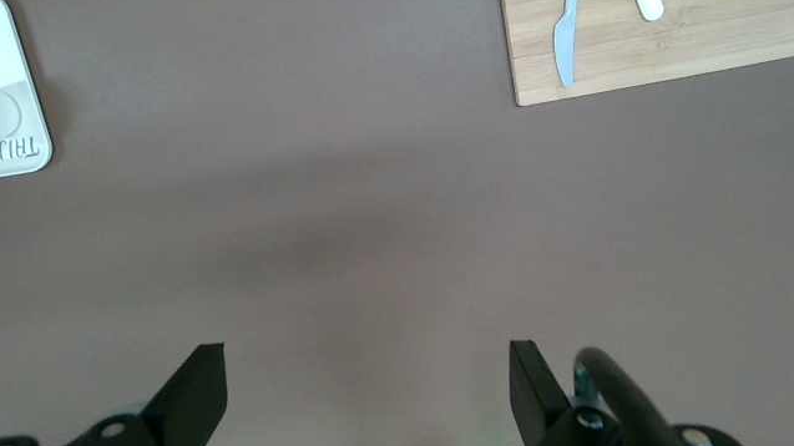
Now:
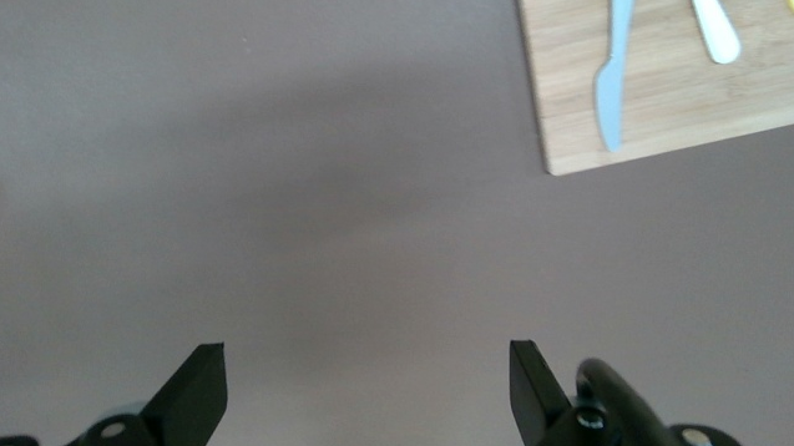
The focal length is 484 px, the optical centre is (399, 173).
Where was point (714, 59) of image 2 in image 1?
[645, 17]
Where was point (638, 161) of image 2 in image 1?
[589, 98]
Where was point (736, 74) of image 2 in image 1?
[662, 30]
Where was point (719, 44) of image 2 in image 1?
[648, 6]
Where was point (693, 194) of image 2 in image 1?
[633, 128]
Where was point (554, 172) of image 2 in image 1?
[521, 103]
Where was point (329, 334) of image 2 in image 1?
[337, 234]
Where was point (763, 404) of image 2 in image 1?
[693, 314]
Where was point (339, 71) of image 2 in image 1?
[358, 16]
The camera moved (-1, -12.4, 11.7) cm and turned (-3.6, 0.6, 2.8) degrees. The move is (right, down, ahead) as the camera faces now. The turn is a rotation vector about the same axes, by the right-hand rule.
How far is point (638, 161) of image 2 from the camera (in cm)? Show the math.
Match in image 1: (589, 98)
Lens distortion: small
Corrected for the turn = (589, 98) rotated by (3.6, -0.6, -2.8) degrees = (581, 58)
Disparity in y = 58 - 161 = -103 px
Pixels from centre = 58 - 173 = -115 px
Depth = (focal length × move down - pixels from centre × move ahead) / disparity = (484 × (-12.4) - (-115) × 11.7) / (-103) = (-6001.6 - (-1345.5)) / (-103) = -4656.1 / (-103) = 45.2 cm
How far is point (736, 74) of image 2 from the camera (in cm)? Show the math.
Match in image 1: (662, 30)
Lens distortion: small
Corrected for the turn = (662, 30) rotated by (3.6, -0.6, -2.8) degrees = (653, -16)
Disparity in y = -16 - 74 = -90 px
Pixels from centre = -16 - 173 = -189 px
Depth = (focal length × move down - pixels from centre × move ahead) / disparity = (484 × (-12.4) - (-189) × 11.7) / (-90) = (-6001.6 - (-2211.3)) / (-90) = -3790.3 / (-90) = 42.1 cm
